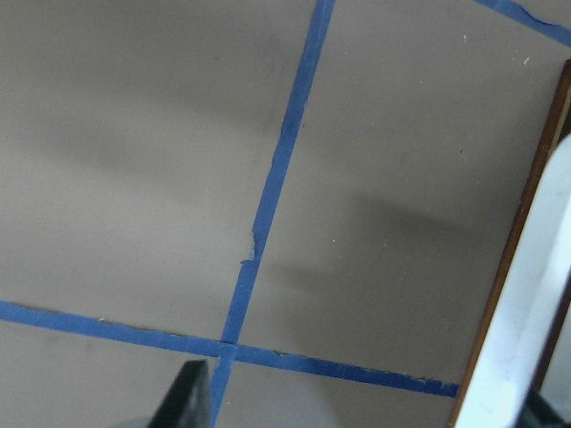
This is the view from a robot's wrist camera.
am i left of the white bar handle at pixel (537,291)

Yes

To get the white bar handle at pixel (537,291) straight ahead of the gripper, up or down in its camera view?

Up

